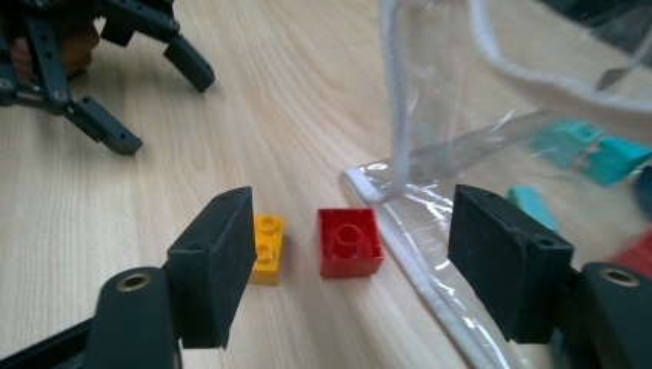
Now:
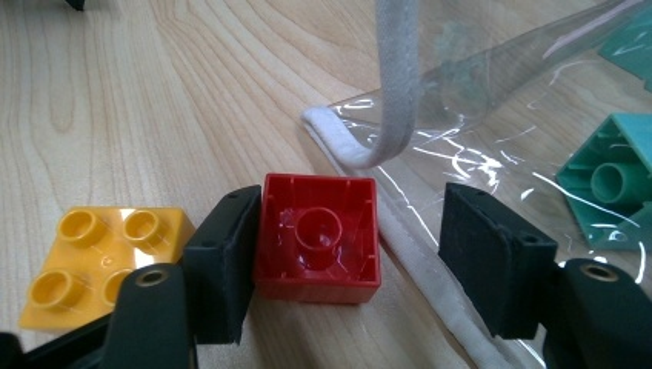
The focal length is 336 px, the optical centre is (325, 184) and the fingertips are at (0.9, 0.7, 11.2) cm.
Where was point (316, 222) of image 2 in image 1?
[347, 232]
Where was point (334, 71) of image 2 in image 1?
[360, 144]
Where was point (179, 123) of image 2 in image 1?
[267, 170]
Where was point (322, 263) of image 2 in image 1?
[351, 253]
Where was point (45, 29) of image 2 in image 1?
[181, 104]
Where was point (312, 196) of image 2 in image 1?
[343, 219]
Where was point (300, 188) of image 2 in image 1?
[336, 215]
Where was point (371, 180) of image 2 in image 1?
[372, 209]
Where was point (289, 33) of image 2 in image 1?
[333, 117]
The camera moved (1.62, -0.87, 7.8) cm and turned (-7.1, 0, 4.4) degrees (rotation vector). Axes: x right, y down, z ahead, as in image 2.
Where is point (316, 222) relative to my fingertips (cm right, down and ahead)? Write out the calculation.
Same point in image 1: (347, 232)
Lens distortion: small
Without the rotation = (347, 232) rotated by (7.1, 0, -4.4) degrees = (349, 188)
Shift in y = 188 - 222 = -34 px
Pixels from centre = 188 - 184 = 4 px
Depth = (focal length · move down - pixels from centre · move ahead) / shift = (336 · (-0.87) - 4 · 7.8) / (-34) = (-292.32 - 31.2) / (-34) = -323.52 / (-34) = 9.5 cm
Right of the camera = (x - centre x) · depth / focal length = (316 - 325) · 9.5 / 336 = -0.3 cm
Down from the camera = (y - centre y) · depth / focal length = (222 - 184) · 9.5 / 336 = 1.1 cm
Offset = (right, down, depth) - fingertips = (-0.3, 1.1, 9.5) - (0.9, 0.7, 11.2) = (-1.2, 0.4, -1.7) cm
Would closing now pinch that exact spot? yes
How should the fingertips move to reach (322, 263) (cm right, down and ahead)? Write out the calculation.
Same point in image 1: (351, 253)
Lens distortion: small
Without the rotation = (351, 253) rotated by (7.1, 0, -4.4) degrees = (354, 208)
Shift in y = 208 - 263 = -55 px
Pixels from centre = 208 - 184 = 24 px
Depth = (focal length · move down - pixels from centre · move ahead) / shift = (336 · (-0.87) - 24 · 7.8) / (-55) = (-292.32 - 187.2) / (-55) = -479.52 / (-55) = 8.7 cm
Right of the camera = (x - centre x) · depth / focal length = (322 - 325) · 8.7 / 336 = -0.1 cm
Down from the camera = (y - centre y) · depth / focal length = (263 - 184) · 8.7 / 336 = 2.0 cm
Offset = (right, down, depth) - fingertips = (-0.1, 2.0, 8.7) - (0.9, 0.7, 11.2) = (-1.0, 1.3, -2.5) cm
Would closing now pinch that exact spot? maybe
